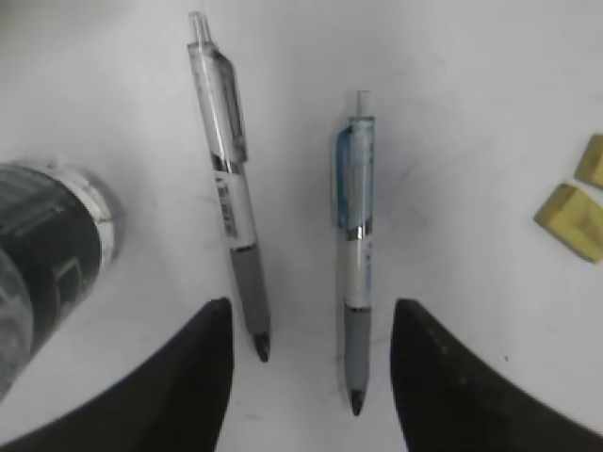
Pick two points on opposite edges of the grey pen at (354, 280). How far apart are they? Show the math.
Physical size: about 14.3 cm
Edges: (354, 116), (354, 414)
Apparent size = 414 - 116 = 298 px
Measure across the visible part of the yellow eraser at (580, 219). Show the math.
Physical size: about 2.2 cm
Edges: (563, 242), (594, 203)
Apparent size = sqrt((594 - 563)^2 + (242 - 203)^2) = 50 px
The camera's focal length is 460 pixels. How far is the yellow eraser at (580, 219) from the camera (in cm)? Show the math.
Depth = focal length * physical size / apparent size = 460 * 2.2 / 50 = 20.2 cm
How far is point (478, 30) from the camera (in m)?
0.194
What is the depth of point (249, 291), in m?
0.204
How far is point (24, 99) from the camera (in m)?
0.184
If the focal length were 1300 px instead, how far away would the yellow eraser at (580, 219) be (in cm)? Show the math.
Depth = focal length * physical size / apparent size = 1300 * 2.2 / 50 = 57.2 cm
